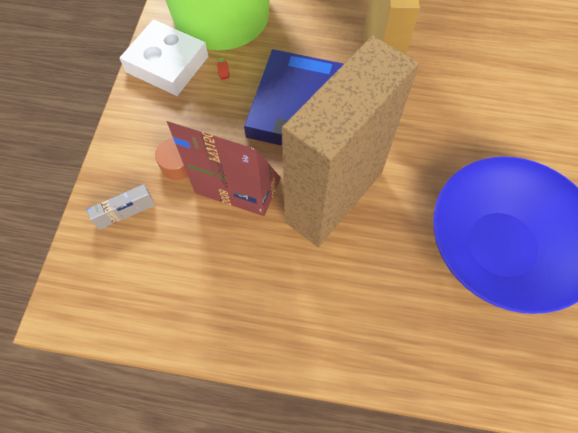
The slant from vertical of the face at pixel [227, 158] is 0 deg.
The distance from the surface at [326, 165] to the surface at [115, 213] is 11 in.
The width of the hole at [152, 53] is 1 in.
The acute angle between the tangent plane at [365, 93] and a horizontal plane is 0 deg.
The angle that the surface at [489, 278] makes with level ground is 26 deg.
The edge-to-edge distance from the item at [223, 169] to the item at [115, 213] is 2 in.
